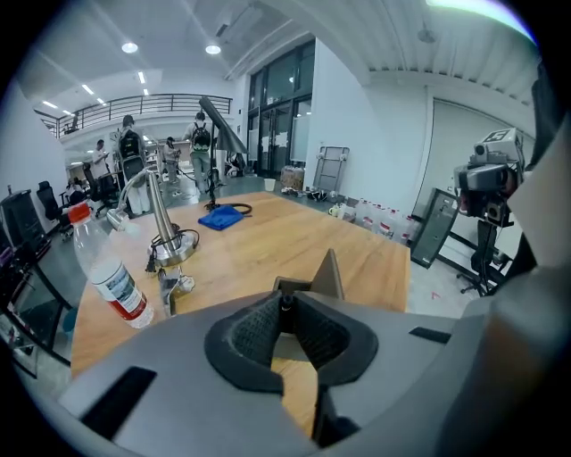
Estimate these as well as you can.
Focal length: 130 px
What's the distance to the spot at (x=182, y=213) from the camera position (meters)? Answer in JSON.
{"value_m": 0.569}
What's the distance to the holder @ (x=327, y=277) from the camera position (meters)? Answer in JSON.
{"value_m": 0.132}
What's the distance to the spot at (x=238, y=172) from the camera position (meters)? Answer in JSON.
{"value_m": 4.974}
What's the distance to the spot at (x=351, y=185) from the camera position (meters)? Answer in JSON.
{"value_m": 2.378}
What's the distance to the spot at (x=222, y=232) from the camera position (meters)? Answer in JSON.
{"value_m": 0.459}
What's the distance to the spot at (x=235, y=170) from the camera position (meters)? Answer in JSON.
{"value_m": 4.989}
